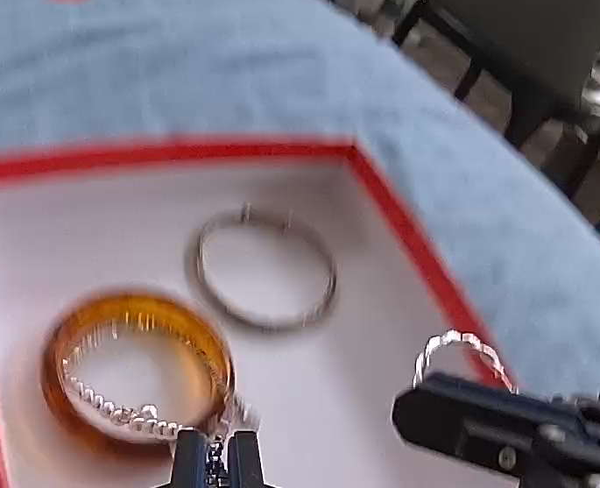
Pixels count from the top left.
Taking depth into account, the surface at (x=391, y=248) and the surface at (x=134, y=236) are 13.1 cm apart.
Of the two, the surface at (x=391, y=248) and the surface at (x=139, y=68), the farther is the surface at (x=139, y=68).
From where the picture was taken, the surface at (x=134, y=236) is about 24.5 cm away.
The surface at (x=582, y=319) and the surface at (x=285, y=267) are 20.6 cm apart.
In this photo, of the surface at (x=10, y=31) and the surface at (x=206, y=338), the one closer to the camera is the surface at (x=206, y=338).
